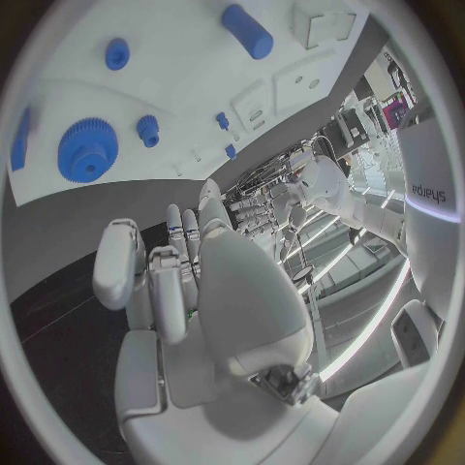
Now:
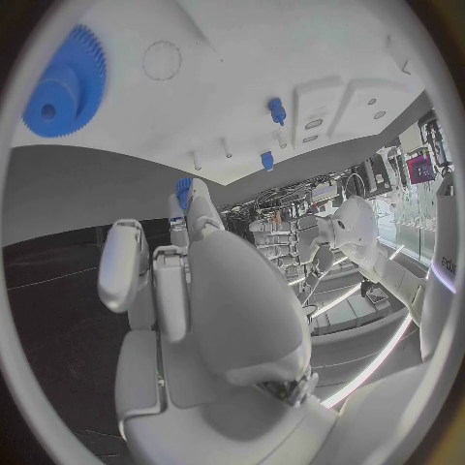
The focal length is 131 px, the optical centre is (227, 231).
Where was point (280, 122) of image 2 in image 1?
[225, 128]
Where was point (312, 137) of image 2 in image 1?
[259, 123]
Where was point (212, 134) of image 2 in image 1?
[184, 150]
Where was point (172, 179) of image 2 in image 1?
[162, 188]
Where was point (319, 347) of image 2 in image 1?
[327, 308]
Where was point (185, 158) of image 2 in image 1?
[169, 170]
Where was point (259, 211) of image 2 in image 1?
[242, 193]
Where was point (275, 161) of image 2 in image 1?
[237, 150]
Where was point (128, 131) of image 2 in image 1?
[131, 166]
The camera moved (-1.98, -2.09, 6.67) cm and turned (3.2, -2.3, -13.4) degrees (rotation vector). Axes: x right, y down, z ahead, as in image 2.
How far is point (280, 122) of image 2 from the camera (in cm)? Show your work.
Same point in image 1: (225, 128)
Lens distortion: too large to triangulate
Estimated depth ≈ 10.1 cm
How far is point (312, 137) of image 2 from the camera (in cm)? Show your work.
Same point in image 1: (259, 123)
Lens distortion: too large to triangulate
Estimated depth ≈ 15.0 cm
